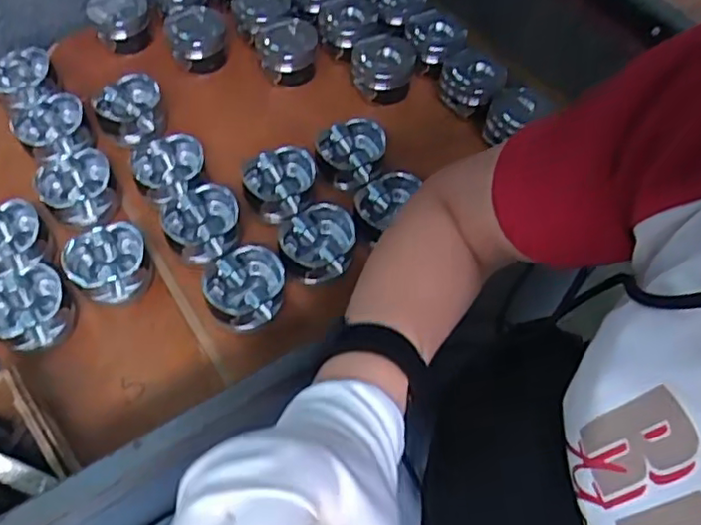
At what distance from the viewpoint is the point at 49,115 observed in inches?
29.91

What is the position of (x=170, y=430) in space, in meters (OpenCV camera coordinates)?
(-0.118, 0.110, 0.407)

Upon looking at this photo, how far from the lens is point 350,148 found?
786 mm

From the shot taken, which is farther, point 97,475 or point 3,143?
point 3,143

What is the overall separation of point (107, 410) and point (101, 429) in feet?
0.07

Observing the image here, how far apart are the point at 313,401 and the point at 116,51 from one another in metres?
0.74

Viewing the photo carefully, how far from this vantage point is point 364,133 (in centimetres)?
79.3

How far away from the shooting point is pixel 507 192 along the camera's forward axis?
348 mm

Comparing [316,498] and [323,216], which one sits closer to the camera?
[316,498]

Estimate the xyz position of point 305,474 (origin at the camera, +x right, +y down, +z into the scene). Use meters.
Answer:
(-0.018, 0.083, 0.246)

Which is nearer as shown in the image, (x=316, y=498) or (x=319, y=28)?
(x=316, y=498)

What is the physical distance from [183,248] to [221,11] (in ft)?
1.32

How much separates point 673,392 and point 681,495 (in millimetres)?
41

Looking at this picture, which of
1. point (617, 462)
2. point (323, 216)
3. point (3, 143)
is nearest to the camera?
point (617, 462)

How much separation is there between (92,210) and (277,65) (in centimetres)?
31.5

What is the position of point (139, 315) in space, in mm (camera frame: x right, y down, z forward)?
(-230, 58, 678)

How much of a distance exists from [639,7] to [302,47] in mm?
401

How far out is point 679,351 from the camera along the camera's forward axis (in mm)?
261

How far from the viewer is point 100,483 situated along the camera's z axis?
0.39 metres

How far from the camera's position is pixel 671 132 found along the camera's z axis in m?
0.25

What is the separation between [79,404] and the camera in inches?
24.68

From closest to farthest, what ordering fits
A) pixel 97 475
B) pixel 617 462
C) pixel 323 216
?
pixel 617 462
pixel 97 475
pixel 323 216

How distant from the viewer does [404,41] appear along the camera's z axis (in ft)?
2.82
